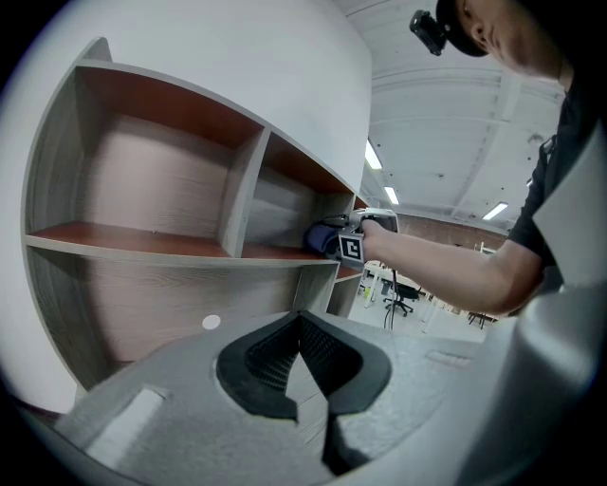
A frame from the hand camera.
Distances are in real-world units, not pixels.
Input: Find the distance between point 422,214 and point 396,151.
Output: 3.26m
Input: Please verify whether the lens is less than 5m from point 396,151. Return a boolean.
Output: True
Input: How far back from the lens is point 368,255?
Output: 0.25m
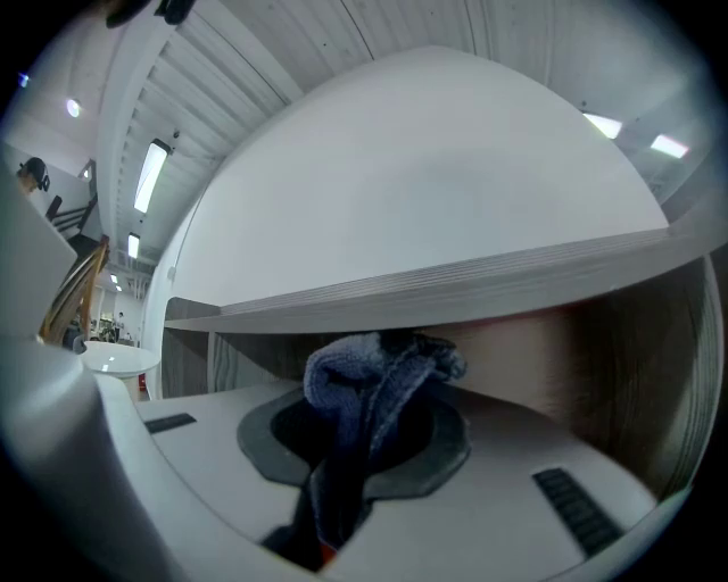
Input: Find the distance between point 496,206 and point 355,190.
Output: 0.21m
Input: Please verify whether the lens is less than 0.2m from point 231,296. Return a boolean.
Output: False
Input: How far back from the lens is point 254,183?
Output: 0.50m
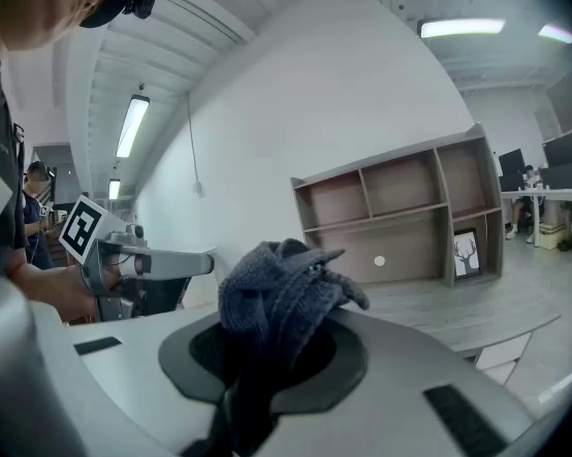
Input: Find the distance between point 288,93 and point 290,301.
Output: 1.14m
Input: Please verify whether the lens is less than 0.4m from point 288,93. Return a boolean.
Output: False
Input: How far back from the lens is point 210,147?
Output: 1.21m
